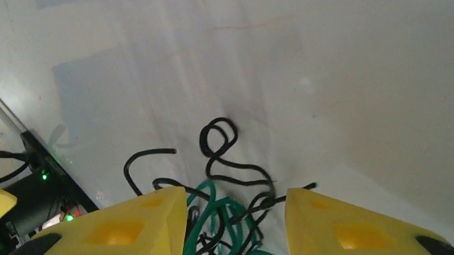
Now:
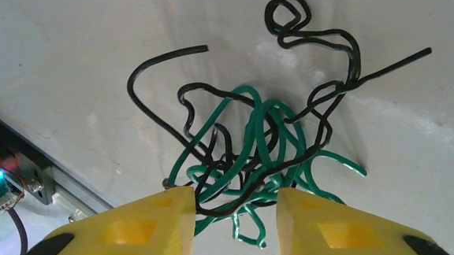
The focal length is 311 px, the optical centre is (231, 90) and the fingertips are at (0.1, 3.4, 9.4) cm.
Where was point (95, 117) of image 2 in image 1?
[120, 185]
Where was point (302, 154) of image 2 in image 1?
[236, 252]
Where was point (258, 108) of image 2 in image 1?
[211, 204]
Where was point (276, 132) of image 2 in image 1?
[222, 227]
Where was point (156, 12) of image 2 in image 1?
[146, 114]
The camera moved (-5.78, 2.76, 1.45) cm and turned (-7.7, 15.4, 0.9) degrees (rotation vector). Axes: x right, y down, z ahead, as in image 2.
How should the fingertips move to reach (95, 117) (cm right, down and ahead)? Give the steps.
Match in image 1: (120, 185)
Lens distortion: small
Without the rotation = (120, 185) rotated by (7.7, -15.4, -0.9) degrees = (21, 154)
Disparity in x = 21 - 95 = -74 px
Pixels from centre = 21 - 231 = -210 px
Depth = (focal length * move right - pixels from centre * move ahead) / disparity = (311 * (-5.78) - (-210) * 1.45) / (-74) = (-1797.58 - (-304.5)) / (-74) = -1493.08 / (-74) = 20.2 cm
Right of the camera = (x - centre x) * depth / focal length = (95 - 231) * 20.2 / 311 = -8.8 cm
Down from the camera = (y - centre y) * depth / focal length = (117 - 90) * 20.2 / 311 = 1.8 cm
Offset = (right, down, depth) - fingertips = (-8.8, 1.8, 20.2) - (0.1, 3.4, 9.4) = (-8.9, -1.6, 10.8) cm
Between the fingers? no
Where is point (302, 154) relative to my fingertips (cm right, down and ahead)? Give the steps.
Match in image 1: (236, 252)
Lens distortion: small
Without the rotation = (236, 252) rotated by (7.7, -15.4, -0.9) degrees = (155, 206)
Disparity in x = 155 - 302 = -147 px
Pixels from centre = 155 - 231 = -76 px
Depth = (focal length * move right - pixels from centre * move ahead) / disparity = (311 * (-5.78) - (-76) * 1.45) / (-147) = (-1797.58 - (-110.2)) / (-147) = -1687.38 / (-147) = 11.5 cm
Right of the camera = (x - centre x) * depth / focal length = (302 - 231) * 11.5 / 311 = 2.6 cm
Down from the camera = (y - centre y) * depth / focal length = (154 - 90) * 11.5 / 311 = 2.4 cm
Offset = (right, down, depth) - fingertips = (2.6, 2.4, 11.5) - (0.1, 3.4, 9.4) = (2.5, -1.0, 2.1) cm
Between the fingers? no
